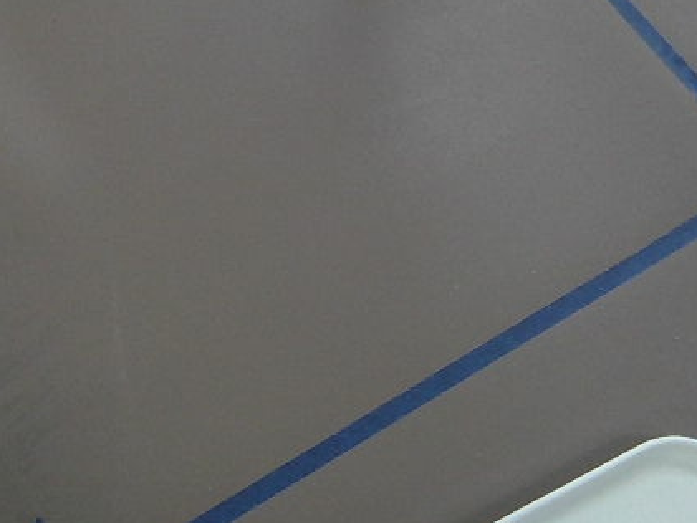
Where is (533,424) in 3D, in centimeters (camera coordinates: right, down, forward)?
(8.6, 7.6, 35.8)

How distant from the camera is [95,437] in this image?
1.178 ft

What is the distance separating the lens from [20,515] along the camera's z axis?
348 millimetres

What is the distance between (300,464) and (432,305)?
99mm

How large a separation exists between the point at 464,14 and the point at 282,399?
236 millimetres

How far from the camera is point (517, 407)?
1.183ft

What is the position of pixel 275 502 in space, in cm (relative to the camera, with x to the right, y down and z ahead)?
(-3.3, 11.0, 34.8)

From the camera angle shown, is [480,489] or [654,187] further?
[654,187]

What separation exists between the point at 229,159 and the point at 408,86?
104mm

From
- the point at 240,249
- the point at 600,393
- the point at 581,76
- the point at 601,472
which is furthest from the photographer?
the point at 581,76

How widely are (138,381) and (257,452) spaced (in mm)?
68

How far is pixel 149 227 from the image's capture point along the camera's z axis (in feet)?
1.295

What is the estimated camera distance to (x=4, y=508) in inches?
13.74

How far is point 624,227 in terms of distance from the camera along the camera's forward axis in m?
0.390

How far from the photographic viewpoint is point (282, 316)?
0.378 metres

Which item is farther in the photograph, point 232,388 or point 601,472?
point 232,388

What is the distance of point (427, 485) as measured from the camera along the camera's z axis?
1.146 feet

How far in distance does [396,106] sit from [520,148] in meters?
0.069

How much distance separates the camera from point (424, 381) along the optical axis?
0.366m

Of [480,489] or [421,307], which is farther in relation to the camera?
[421,307]

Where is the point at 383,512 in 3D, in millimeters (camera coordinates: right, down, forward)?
(16, 113, 346)

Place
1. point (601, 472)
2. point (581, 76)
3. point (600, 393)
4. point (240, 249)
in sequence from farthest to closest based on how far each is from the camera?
1. point (581, 76)
2. point (240, 249)
3. point (600, 393)
4. point (601, 472)

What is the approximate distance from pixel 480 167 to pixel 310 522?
0.643 ft
